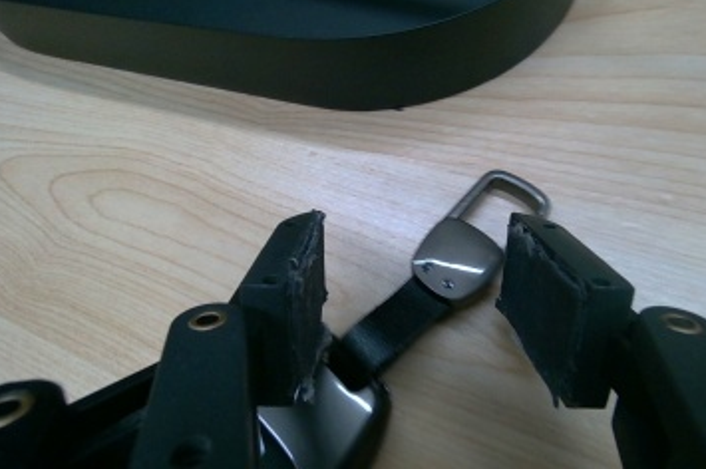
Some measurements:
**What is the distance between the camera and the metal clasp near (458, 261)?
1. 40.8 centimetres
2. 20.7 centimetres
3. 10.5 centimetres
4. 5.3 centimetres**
3.

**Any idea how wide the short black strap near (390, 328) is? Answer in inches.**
0.5 inches

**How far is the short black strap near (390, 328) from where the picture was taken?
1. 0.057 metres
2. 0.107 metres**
2.

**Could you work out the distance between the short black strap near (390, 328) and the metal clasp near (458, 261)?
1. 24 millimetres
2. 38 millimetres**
1.

